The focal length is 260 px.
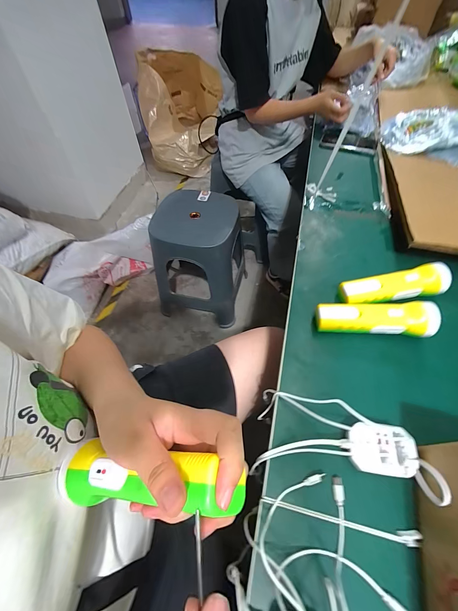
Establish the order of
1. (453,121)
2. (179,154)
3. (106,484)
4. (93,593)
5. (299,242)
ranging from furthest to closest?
1. (179,154)
2. (453,121)
3. (299,242)
4. (93,593)
5. (106,484)

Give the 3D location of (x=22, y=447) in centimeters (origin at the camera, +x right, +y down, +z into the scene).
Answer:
(-16.4, 11.3, 20.3)

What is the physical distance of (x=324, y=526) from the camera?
0.953 feet

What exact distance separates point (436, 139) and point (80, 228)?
6.127 feet

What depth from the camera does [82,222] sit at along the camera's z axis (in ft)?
5.53

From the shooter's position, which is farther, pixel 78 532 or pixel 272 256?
pixel 272 256

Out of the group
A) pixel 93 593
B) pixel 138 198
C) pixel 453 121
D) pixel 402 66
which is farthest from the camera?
pixel 138 198

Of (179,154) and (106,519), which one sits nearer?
(106,519)

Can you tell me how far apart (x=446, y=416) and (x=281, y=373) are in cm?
22.7

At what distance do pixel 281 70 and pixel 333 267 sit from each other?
2.754ft

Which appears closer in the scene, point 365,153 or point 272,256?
point 365,153

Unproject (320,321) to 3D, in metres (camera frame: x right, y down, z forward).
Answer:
(0.144, 0.025, 0.402)

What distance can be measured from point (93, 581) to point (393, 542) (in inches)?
12.73

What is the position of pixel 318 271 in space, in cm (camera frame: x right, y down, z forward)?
(17.2, -6.5, 49.3)

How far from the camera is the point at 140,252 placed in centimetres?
124.4

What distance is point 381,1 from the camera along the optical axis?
47.14 inches

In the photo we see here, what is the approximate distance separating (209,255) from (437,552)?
849mm

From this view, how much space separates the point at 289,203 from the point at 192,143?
138.6 cm

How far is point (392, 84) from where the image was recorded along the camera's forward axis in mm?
920

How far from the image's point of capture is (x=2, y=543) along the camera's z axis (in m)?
0.18

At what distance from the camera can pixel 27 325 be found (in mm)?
269

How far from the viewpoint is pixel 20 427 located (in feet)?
0.69

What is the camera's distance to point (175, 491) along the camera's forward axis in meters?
0.14
